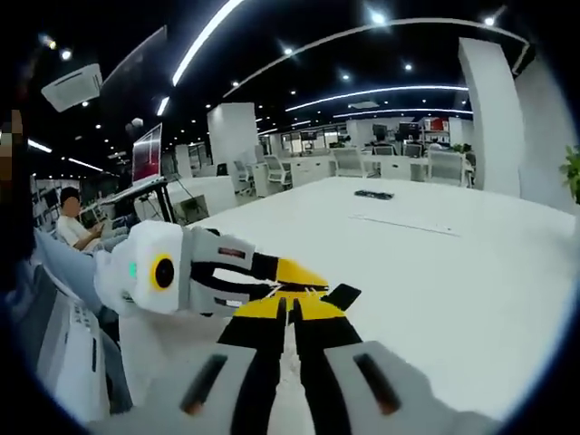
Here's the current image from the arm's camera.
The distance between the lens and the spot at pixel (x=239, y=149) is 4.71 meters.
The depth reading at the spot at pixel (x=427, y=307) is 0.15 meters.
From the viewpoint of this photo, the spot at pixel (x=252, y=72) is 3.24 meters away.
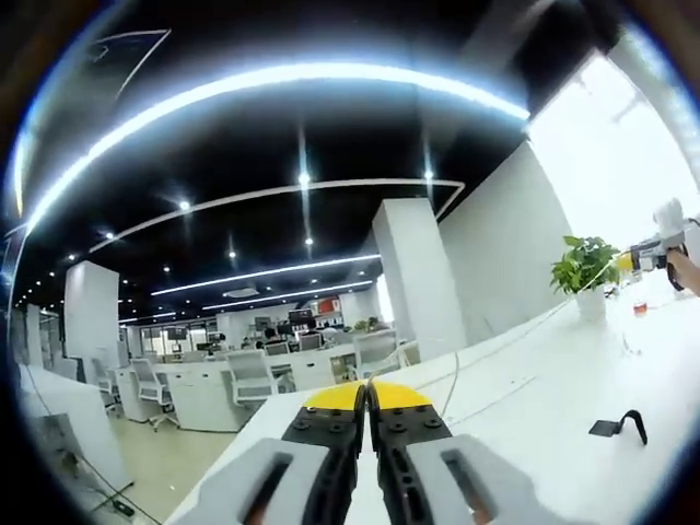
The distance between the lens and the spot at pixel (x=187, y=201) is 2.31 meters.
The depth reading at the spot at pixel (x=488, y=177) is 2.51 meters.
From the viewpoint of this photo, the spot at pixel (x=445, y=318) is 2.58 meters away.
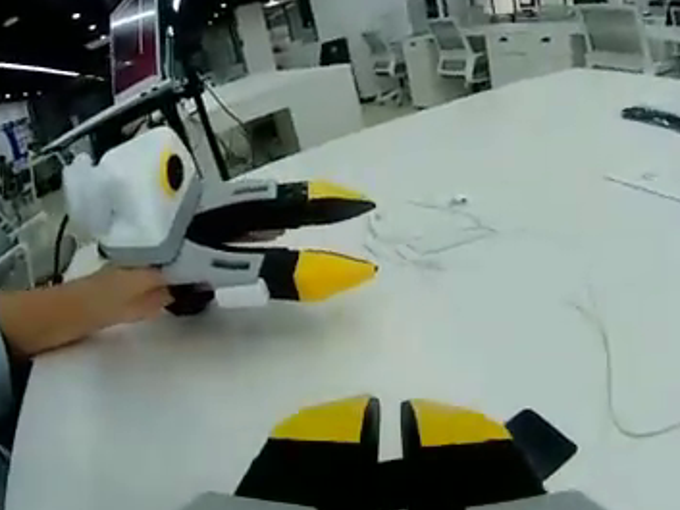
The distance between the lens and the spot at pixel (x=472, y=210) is 0.36 meters.
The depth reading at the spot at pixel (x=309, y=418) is 0.10 meters.
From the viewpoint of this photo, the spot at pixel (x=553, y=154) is 0.42 meters away.
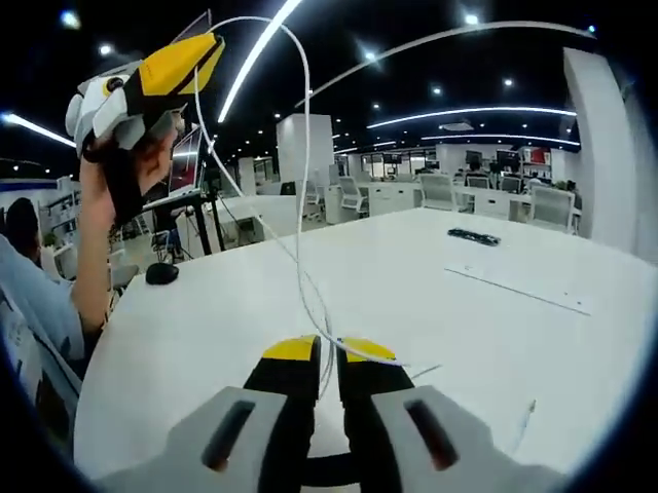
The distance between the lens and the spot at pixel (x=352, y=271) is 0.38 meters.
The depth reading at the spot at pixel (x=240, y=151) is 5.40 meters.
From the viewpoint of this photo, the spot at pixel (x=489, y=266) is 0.33 meters away.
